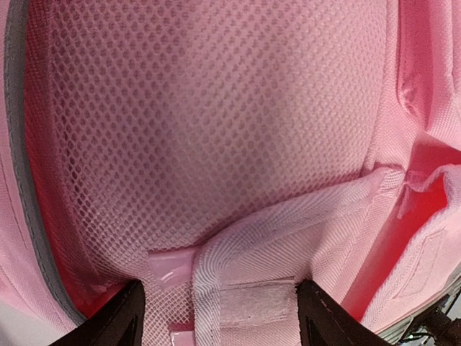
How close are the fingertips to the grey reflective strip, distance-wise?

62 millimetres

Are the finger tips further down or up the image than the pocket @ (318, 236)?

Down

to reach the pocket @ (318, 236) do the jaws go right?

Yes

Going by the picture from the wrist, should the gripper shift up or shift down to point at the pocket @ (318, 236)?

Up

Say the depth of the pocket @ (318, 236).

82 millimetres

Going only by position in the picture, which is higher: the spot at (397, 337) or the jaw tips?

The jaw tips

